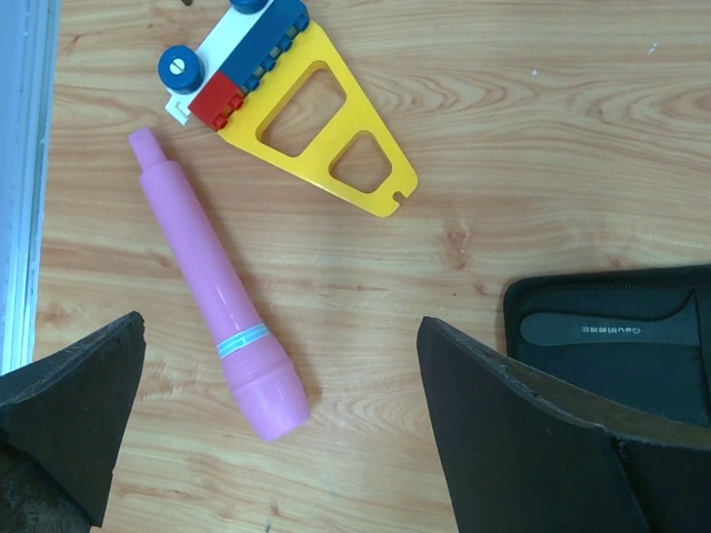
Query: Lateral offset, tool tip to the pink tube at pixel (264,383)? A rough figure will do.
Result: The horizontal offset in the image from the tool tip to the pink tube at pixel (264,383) is 1 cm left.
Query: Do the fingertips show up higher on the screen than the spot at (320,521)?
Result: Yes.
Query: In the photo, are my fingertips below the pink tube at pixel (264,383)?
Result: No.
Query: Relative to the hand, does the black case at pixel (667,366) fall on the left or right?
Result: Aligning the TCP with the black case at pixel (667,366) requires a shift to the right.
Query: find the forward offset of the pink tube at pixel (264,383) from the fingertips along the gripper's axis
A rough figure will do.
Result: The forward distance from the fingertips along the tool axis to the pink tube at pixel (264,383) is 5 cm.
